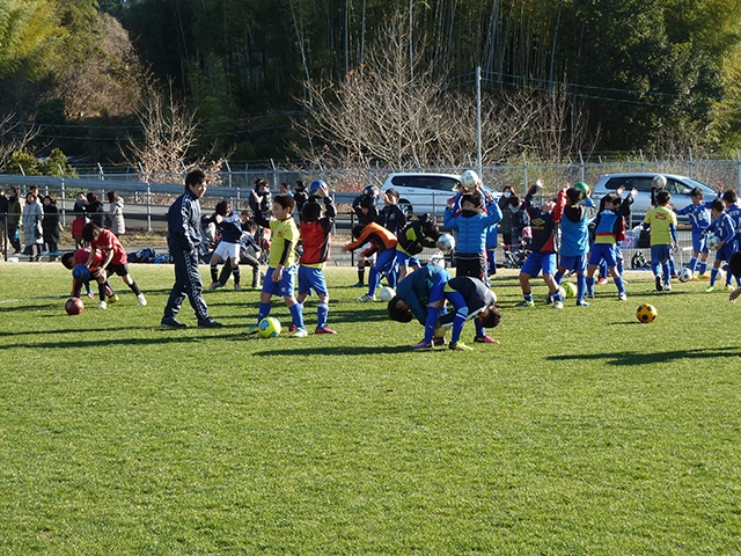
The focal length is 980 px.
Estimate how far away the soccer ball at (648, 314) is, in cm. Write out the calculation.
Opposite edges: (636, 313), (657, 313)
Actual size ≈ 27.6 cm
Size in the image = 657 − 636 = 21 px
Depth = focal length × actual size / size in the image = 980 × 27.6 / 21 = 1288.0 cm
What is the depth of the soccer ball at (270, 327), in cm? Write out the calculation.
Opposite edges: (257, 327), (281, 327)
Actual size ≈ 28.0 cm
Size in the image = 281 − 257 = 24 px
Depth = focal length × actual size / size in the image = 980 × 28.0 / 24 = 1143.3 cm
